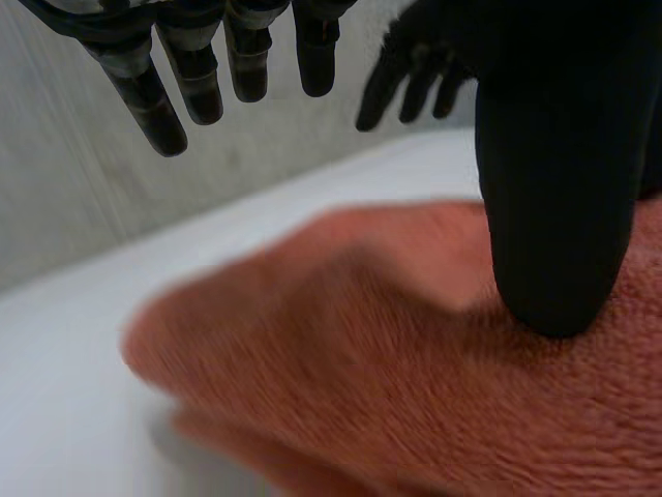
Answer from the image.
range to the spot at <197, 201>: 26.6 inches
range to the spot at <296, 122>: 30.1 inches
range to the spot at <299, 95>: 29.8 inches
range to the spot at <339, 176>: 28.2 inches
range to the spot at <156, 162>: 24.7 inches
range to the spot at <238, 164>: 27.9 inches
